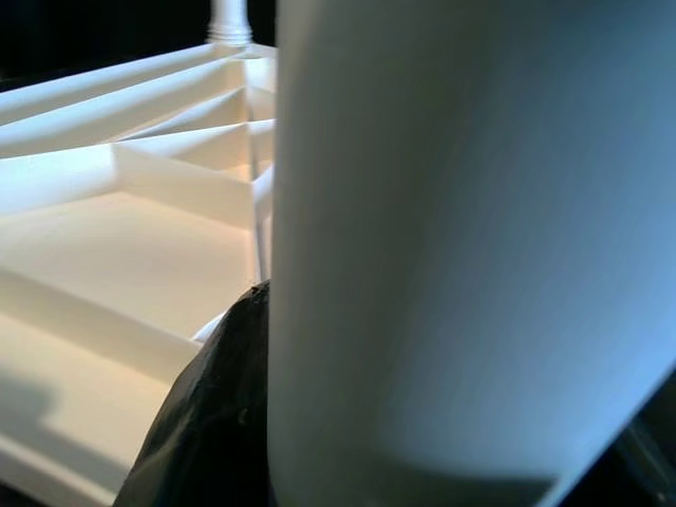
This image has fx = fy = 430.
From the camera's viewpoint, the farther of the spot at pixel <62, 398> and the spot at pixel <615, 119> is the spot at pixel <62, 398>.
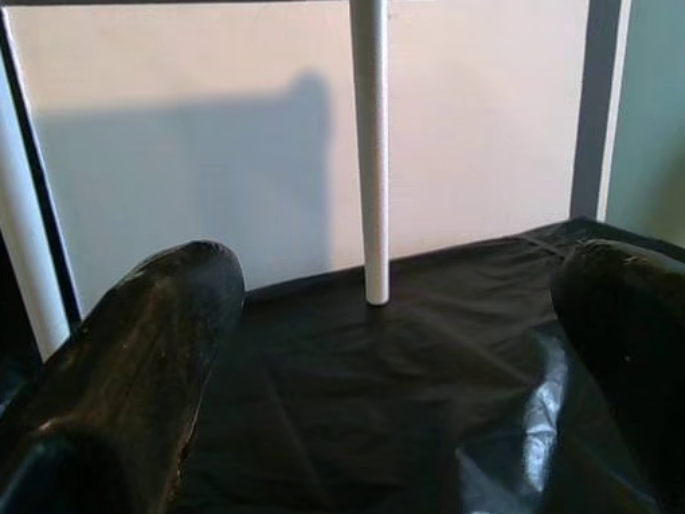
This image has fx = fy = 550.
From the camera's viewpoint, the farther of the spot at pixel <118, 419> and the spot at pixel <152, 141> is the spot at pixel <152, 141>.
